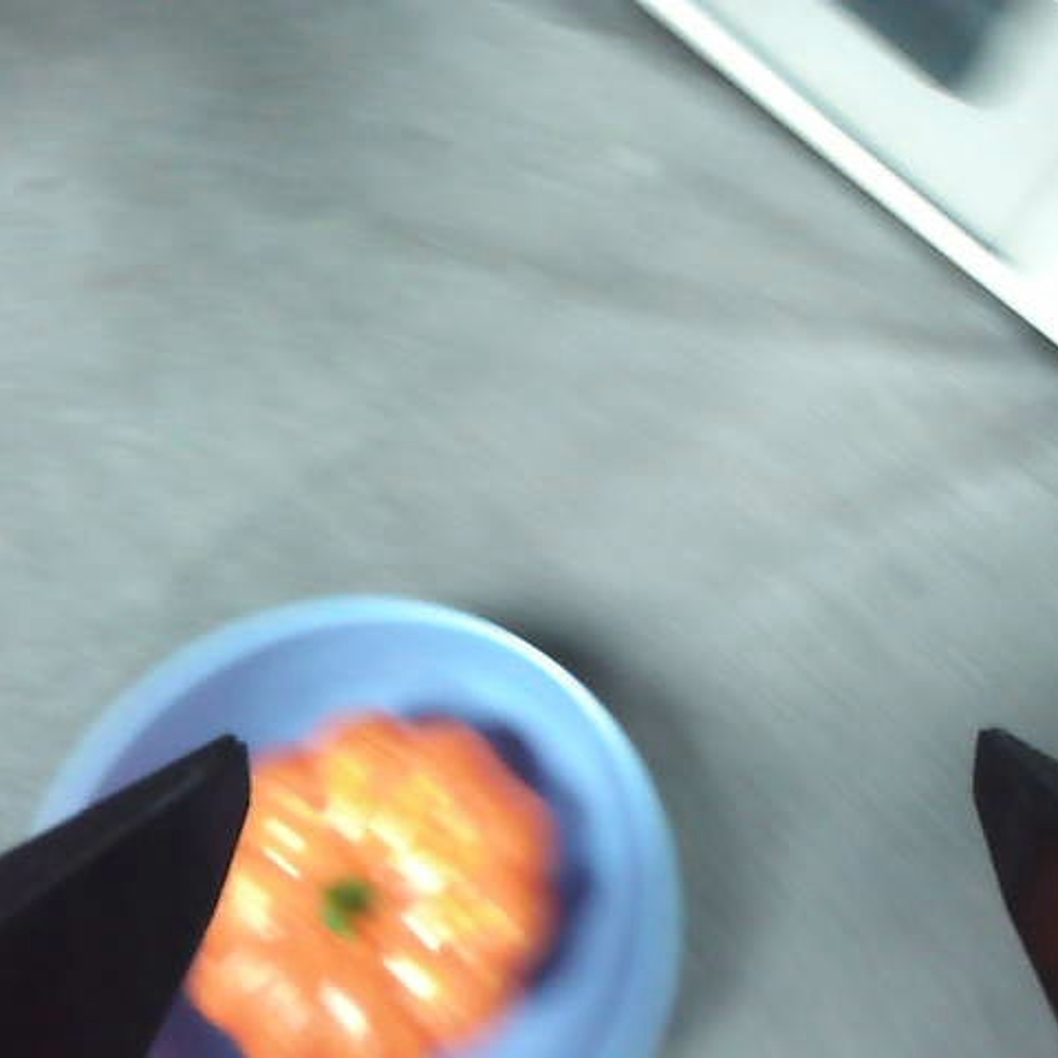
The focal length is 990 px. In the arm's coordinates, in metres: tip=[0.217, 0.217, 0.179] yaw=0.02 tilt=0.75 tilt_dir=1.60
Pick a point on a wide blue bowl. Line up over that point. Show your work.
Wide blue bowl: at (294, 666)
Spot straight below the gripper: (613, 838)
Gap right in the image ≈ -0.078 m
Gap up in the image ≈ 0.040 m
Image right, in the arm's axes = (cos(yaw), sin(yaw)) = (cos(0.02), sin(0.02)) = (1.000, 0.020)
Image up, in the arm's axes = (-sin(yaw), cos(yaw)) = (-0.020, 1.000)
Move = gap right * image right + gap up * image up = -0.078 * (1.000, 0.020) + 0.040 * (-0.020, 1.000) = (-0.079, 0.038) m
New position = tip + move = (0.217, 0.217) + (-0.079, 0.038) = (0.138, 0.255) m
Length of the move = sqrt((-0.079)^2 + 0.038^2) = 0.088 m
Lined up to begin with (within 0.02 m)? 0.088 >= 0.02, so no
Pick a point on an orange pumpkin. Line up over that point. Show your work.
Orange pumpkin: at (386, 913)
Spot straight below the gripper: (613, 838)
Gap right in the image ≈ -0.048 m
Gap up in the image ≈ -0.017 m
Image right, in the arm's axes = (cos(yaw), sin(yaw)) = (cos(0.02), sin(0.02)) = (1.000, 0.020)
Image up, in the arm's axes = (-sin(yaw), cos(yaw)) = (-0.020, 1.000)
Move = gap right * image right + gap up * image up = -0.048 * (1.000, 0.020) + (-0.017) * (-0.020, 1.000) = (-0.048, -0.018) m
New position = tip + move = (0.217, 0.217) + (-0.048, -0.018) = (0.169, 0.199) m
Length of the move = sqrt((-0.048)^2 + (-0.018)^2) = 0.051 m
Lined up to begin with (within 0.02 m)? 0.051 >= 0.02, so no
